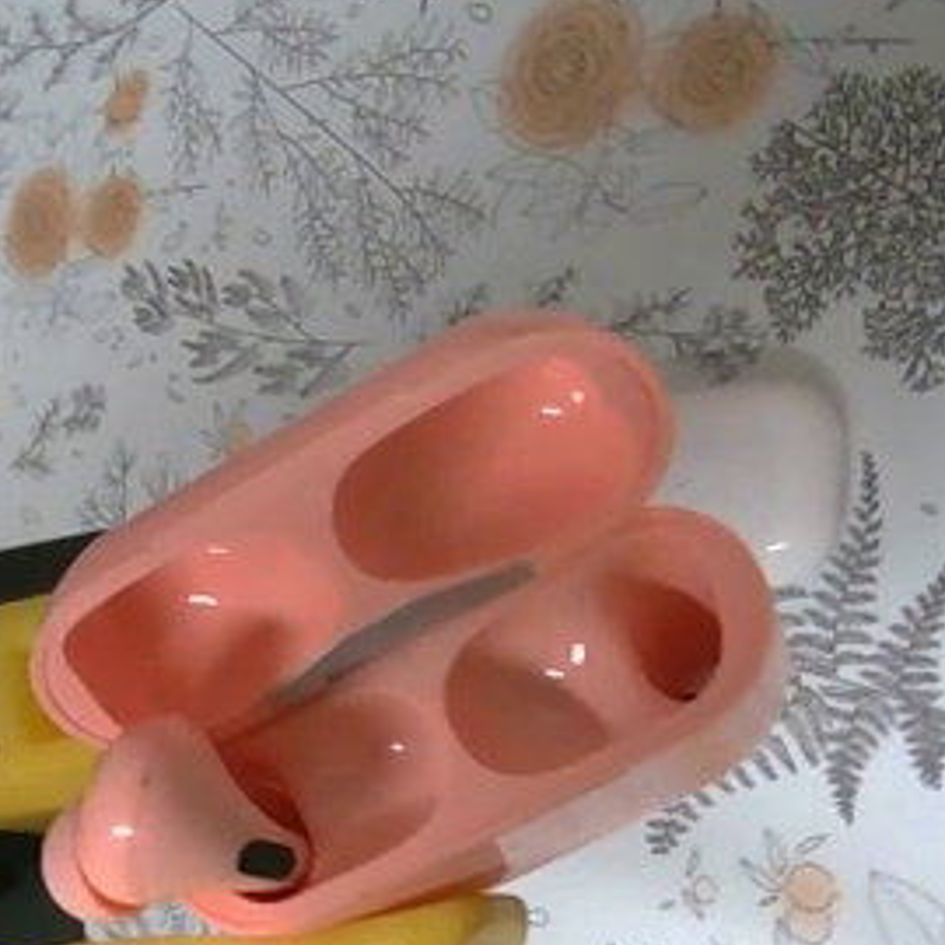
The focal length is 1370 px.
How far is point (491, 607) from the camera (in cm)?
12.4
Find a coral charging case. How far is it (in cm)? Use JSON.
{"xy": [600, 670], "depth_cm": 12.5}
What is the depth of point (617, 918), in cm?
32.6
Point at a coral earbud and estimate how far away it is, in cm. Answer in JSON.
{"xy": [162, 827], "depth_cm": 11.3}
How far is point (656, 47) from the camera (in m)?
0.329
